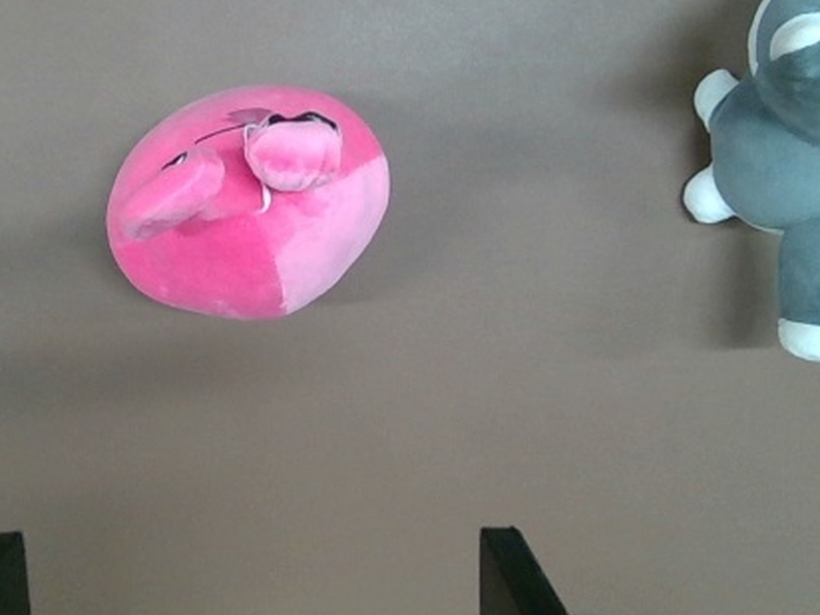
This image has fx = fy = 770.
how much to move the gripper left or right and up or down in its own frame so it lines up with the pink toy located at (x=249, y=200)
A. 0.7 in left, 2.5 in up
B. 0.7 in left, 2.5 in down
A.
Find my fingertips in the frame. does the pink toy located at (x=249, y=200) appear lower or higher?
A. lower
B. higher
B.
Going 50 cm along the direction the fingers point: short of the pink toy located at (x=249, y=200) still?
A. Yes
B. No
B.
